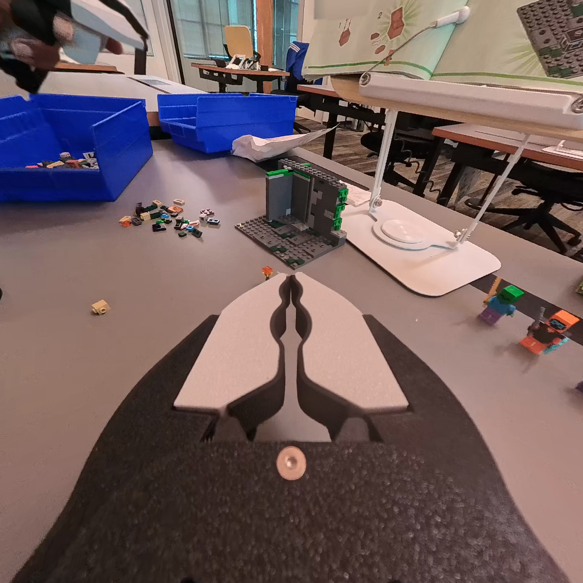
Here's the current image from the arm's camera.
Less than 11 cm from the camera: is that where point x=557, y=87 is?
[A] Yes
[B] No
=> B
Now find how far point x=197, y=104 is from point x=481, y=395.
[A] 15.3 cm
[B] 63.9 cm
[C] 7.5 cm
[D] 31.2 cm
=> B
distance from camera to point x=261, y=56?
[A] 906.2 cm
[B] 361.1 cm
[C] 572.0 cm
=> B
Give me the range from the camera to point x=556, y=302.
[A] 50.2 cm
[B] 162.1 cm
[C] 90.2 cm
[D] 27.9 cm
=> D
